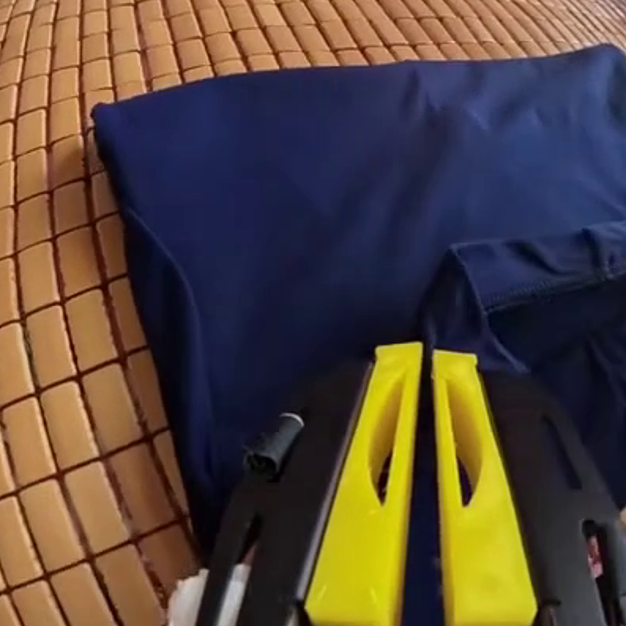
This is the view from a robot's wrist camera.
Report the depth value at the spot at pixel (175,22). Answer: 29.5 centimeters
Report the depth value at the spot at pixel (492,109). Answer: 25.9 centimeters
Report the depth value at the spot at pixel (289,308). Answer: 19.5 centimeters
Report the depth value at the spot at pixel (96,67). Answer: 26.9 centimeters
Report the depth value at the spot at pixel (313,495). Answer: 7.8 centimeters
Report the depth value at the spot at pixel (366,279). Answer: 20.3 centimeters
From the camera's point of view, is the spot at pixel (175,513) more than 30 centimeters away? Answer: No
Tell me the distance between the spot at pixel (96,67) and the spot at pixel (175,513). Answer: 27.9 centimeters
